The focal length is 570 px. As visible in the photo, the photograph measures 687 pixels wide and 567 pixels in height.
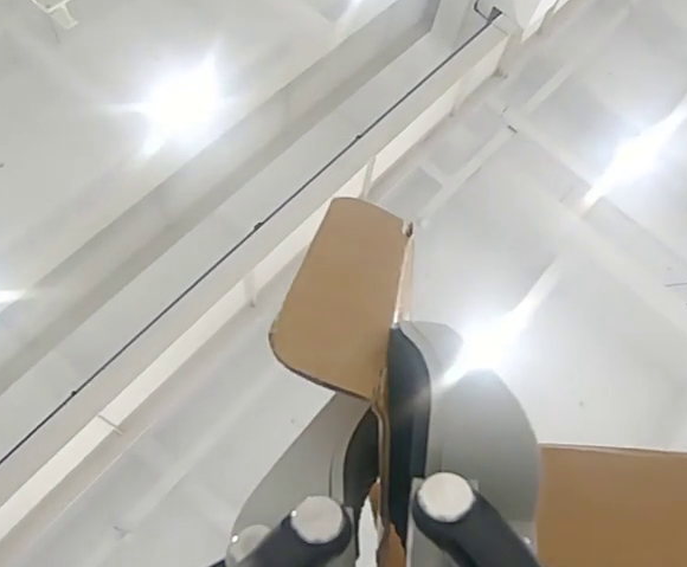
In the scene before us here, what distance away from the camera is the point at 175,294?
422.7cm

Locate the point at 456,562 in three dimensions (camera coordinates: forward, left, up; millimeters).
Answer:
(73, -17, -38)

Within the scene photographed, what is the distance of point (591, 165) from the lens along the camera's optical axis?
4.267 metres

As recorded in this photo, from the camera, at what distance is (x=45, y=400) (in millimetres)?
3849

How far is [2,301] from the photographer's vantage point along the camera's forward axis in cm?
395.8

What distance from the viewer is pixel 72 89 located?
4.332m

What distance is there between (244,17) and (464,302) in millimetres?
2809

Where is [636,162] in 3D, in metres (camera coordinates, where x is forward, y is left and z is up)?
(4.198, -2.227, 0.909)

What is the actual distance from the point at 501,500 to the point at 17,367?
451.9 centimetres

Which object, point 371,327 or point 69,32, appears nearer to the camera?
point 371,327

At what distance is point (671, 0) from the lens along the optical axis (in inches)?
183.03

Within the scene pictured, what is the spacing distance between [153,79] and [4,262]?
171.9 cm

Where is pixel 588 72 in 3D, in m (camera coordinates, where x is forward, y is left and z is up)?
(4.543, -1.980, 1.666)

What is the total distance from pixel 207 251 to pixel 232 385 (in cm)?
102.7

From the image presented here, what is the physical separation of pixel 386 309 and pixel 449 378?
2.9cm

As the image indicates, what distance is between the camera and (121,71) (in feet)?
14.528

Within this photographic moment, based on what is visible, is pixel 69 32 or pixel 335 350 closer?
pixel 335 350

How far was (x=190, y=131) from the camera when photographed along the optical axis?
4.448 metres

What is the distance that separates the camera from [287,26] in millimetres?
4662

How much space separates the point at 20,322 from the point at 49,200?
2.900 ft
